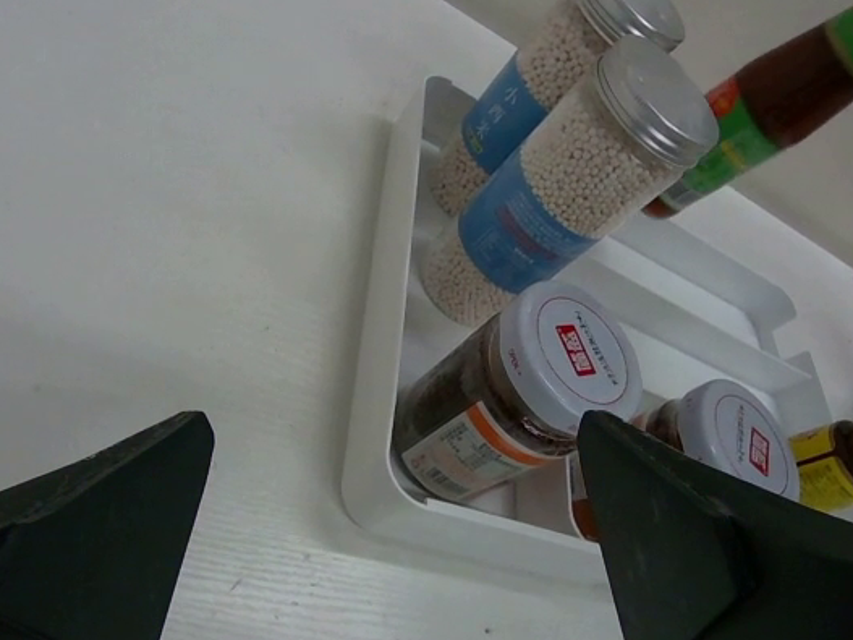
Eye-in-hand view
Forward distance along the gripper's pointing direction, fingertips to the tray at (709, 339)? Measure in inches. 8.1
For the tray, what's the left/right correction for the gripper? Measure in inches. right by 8.4
